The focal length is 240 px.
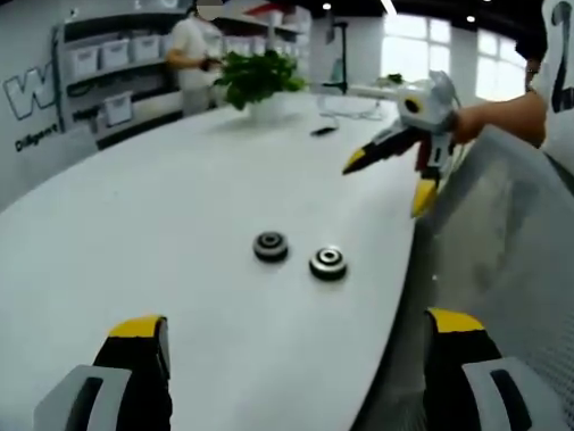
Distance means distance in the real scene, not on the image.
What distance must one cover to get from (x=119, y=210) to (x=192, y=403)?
398mm

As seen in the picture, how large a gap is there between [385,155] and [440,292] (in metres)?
0.20

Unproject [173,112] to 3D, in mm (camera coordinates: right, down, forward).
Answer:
(-1284, -1148, 2324)

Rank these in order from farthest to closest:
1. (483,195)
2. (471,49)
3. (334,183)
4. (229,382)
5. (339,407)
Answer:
(471,49)
(334,183)
(483,195)
(229,382)
(339,407)

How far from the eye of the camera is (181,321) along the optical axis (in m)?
0.22

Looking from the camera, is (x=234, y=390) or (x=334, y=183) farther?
(x=334, y=183)

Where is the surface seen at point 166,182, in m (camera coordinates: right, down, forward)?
(-0.274, -0.073, 0.498)

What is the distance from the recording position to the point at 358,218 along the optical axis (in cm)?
35.8

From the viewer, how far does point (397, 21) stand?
3.17 meters

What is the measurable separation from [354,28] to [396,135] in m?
4.94

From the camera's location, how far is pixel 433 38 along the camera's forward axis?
3.01 meters

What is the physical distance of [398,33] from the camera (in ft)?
10.78

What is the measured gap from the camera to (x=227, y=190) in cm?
45.0

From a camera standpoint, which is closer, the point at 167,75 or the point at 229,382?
the point at 229,382

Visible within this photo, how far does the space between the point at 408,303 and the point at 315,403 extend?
157mm

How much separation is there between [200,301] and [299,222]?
0.18m

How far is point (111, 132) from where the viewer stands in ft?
5.78

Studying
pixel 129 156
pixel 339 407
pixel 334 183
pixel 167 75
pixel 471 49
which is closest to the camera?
pixel 339 407

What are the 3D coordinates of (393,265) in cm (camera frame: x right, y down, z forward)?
(13.1, 6.3, 27.3)

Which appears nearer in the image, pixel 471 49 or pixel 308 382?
pixel 308 382

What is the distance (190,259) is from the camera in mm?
294

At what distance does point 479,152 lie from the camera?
24.1cm

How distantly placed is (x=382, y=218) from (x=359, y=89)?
10.801 ft
